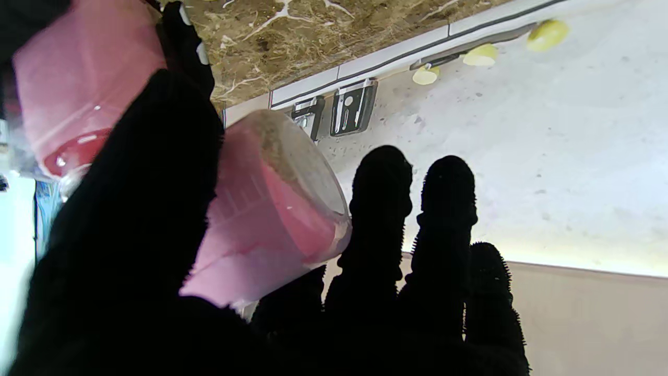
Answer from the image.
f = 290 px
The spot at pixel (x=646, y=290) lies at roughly 26.2 cm from the camera.
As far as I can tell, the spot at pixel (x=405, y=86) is 48.5 cm from the camera.
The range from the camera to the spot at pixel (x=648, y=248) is 26.3 cm.
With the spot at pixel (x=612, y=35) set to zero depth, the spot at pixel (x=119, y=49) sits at -18.7 cm.
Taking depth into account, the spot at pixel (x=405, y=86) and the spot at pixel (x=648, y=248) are 36.8 cm apart.
